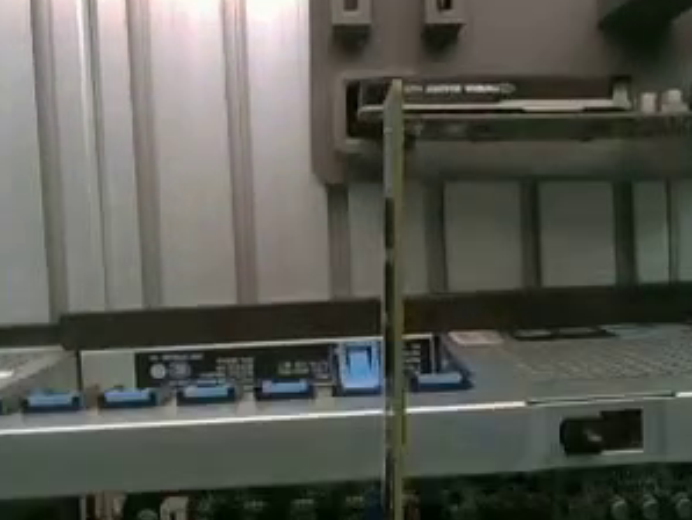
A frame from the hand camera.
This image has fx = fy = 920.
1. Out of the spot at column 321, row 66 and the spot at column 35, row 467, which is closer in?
the spot at column 35, row 467
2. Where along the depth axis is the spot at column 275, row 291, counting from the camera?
38.3 centimetres
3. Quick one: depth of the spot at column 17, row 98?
38.0 centimetres
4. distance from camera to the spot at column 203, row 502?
36.1 centimetres
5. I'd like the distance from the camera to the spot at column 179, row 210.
38.1 centimetres
